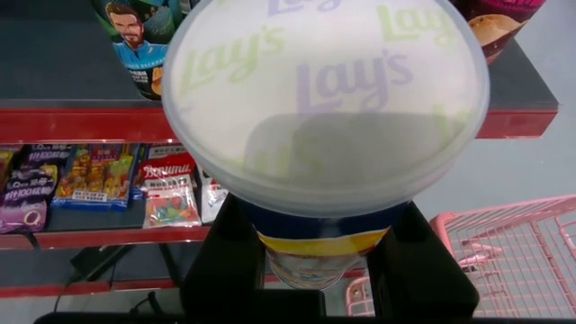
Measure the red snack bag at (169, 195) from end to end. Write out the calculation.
True size ≈ 16.3 cm
Edge pixels: (166, 157), (172, 225)
Apparent size = √((172 - 166)² + (225 - 157)²) = 68 px
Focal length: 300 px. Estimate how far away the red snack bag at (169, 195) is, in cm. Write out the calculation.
Depth = focal length × true size / apparent size = 300 × 16.3 / 68 = 71.9 cm
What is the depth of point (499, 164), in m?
1.44
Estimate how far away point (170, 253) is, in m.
1.03
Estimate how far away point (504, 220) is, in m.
0.65
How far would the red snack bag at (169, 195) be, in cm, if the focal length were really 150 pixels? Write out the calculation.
Depth = focal length × true size / apparent size = 150 × 16.3 / 68 = 36.0 cm
